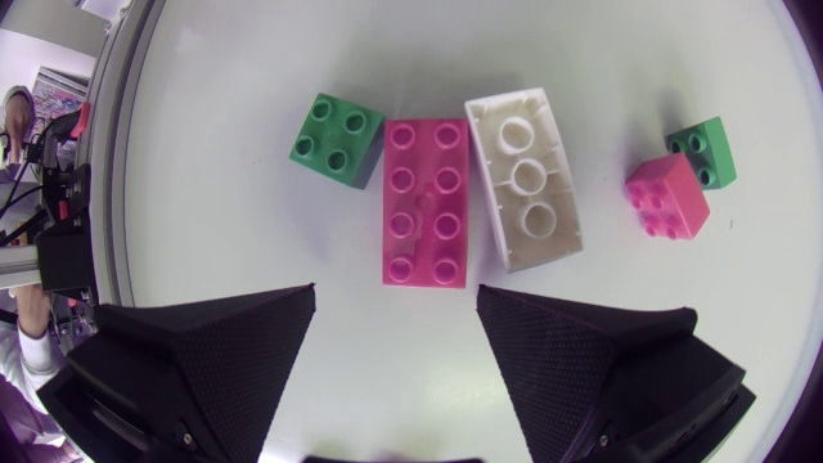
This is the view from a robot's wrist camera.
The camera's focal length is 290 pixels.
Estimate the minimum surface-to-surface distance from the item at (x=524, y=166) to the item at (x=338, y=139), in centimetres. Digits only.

3.2

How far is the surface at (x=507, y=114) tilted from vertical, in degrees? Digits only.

81

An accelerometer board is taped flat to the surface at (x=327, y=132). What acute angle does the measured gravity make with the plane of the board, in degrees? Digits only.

88

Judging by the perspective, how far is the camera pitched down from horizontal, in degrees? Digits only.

81

